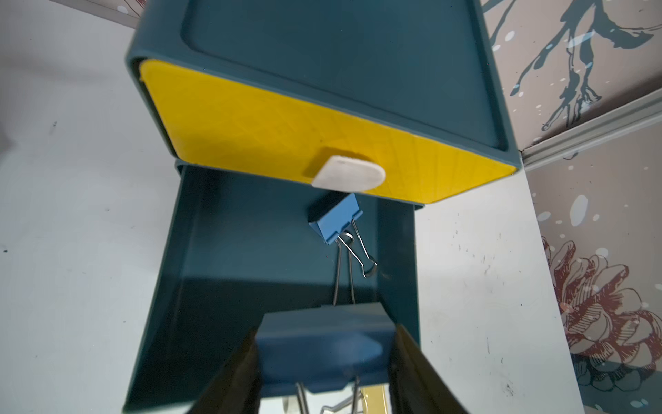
Tell me the distance between the camera and the blue clip at (322, 333).
Options: 5 centimeters | 20 centimeters | 8 centimeters | 13 centimeters
8 centimeters
Note to self: check how much farther the point at (574, 249) is from the camera than the point at (242, 128).
Options: 89 centimeters | 19 centimeters | 41 centimeters
41 centimeters
Which is further into the scene, the point at (559, 109) or the point at (156, 84)?
Options: the point at (559, 109) | the point at (156, 84)
the point at (559, 109)
closer one? the point at (343, 93) / the point at (435, 374)
Options: the point at (435, 374) | the point at (343, 93)
the point at (435, 374)
How far from the blue clip at (322, 333) is the point at (559, 109)?
Options: 70 centimeters | 127 centimeters | 229 centimeters | 414 centimeters
70 centimeters
Estimate depth: the point at (413, 296).
Options: 60 centimeters | 105 centimeters | 19 centimeters | 34 centimeters
19 centimeters
